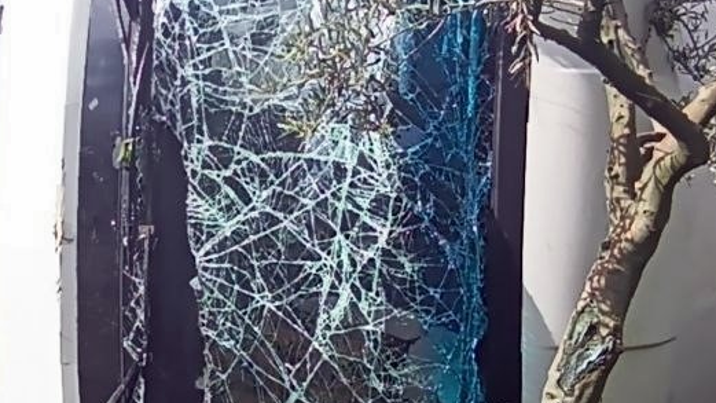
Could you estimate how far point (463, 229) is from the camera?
271 centimetres

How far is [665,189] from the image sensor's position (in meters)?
2.26

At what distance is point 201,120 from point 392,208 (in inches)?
22.4

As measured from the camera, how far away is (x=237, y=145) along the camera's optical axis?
108 inches

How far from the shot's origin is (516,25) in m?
2.02

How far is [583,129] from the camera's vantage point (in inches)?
108

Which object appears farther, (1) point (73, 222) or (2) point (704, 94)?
(1) point (73, 222)

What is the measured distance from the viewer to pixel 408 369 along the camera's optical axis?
2699 mm

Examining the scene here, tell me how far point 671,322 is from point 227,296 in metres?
1.29

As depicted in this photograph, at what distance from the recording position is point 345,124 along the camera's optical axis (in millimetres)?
2486

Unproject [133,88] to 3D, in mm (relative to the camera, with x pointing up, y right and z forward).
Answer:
(314, -625, 2817)

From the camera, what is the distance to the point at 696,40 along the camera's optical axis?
122 inches

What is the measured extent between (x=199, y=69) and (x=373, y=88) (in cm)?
63

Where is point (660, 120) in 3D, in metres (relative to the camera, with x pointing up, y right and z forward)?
(0.16, 0.58, 2.14)

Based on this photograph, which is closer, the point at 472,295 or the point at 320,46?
the point at 320,46

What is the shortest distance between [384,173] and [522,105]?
394 millimetres

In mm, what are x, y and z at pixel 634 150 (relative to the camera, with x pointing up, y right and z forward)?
(115, 618, 2472)

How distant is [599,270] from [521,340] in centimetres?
42

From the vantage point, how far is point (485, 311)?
8.98ft

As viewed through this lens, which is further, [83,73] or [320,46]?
[83,73]

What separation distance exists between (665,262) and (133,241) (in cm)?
148
